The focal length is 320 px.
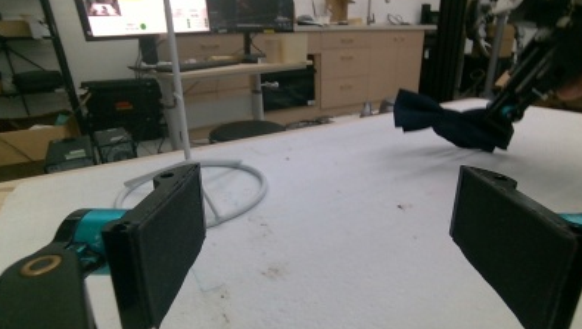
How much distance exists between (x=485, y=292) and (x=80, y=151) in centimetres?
155.1

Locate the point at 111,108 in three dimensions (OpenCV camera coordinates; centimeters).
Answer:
(-136.6, -42.6, 244.5)

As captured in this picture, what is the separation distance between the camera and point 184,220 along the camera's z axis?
0.085 meters

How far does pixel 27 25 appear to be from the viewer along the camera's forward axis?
7.299 ft

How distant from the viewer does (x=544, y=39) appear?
0.294 meters

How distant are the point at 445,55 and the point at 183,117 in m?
1.419

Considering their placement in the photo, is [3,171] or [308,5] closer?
[3,171]

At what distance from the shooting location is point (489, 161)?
0.351 metres

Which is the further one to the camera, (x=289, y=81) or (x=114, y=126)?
(x=289, y=81)

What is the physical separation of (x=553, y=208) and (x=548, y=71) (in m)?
0.130

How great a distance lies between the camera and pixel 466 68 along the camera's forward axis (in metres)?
3.413

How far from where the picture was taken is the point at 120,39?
1.466 metres

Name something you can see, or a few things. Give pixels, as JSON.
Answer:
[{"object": "held bow tie", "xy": [441, 123]}, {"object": "ring", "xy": [235, 189]}]

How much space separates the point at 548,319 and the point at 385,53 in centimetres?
347.7

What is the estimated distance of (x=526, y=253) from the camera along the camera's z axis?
2.70 inches

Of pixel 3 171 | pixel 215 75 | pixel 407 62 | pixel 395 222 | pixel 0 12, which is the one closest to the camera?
pixel 395 222

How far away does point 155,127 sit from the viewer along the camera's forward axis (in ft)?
8.540

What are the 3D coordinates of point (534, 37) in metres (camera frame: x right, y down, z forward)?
(0.239, -0.125, 0.308)
